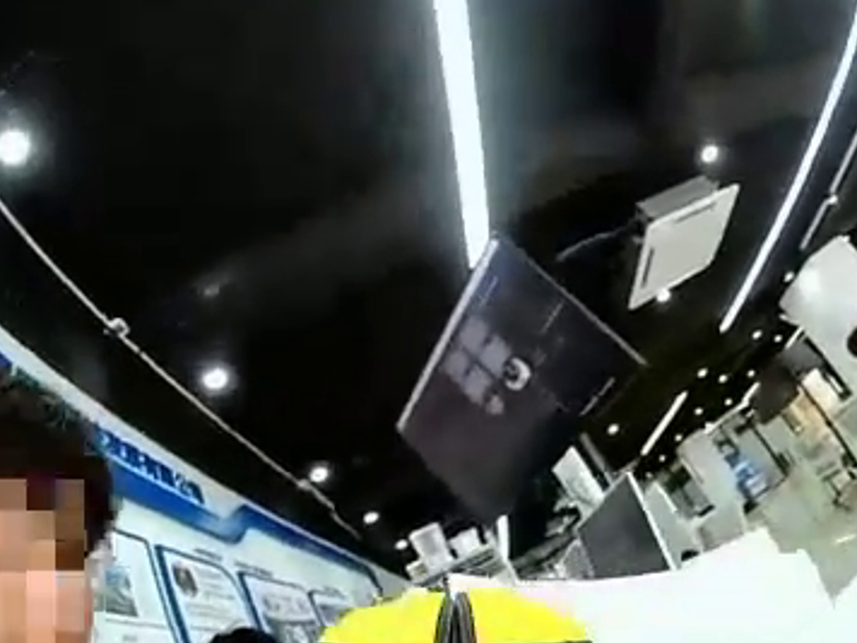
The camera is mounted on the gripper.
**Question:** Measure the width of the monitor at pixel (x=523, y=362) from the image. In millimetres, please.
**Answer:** 350 millimetres

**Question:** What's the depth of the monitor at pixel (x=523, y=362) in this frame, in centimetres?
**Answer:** 95 centimetres

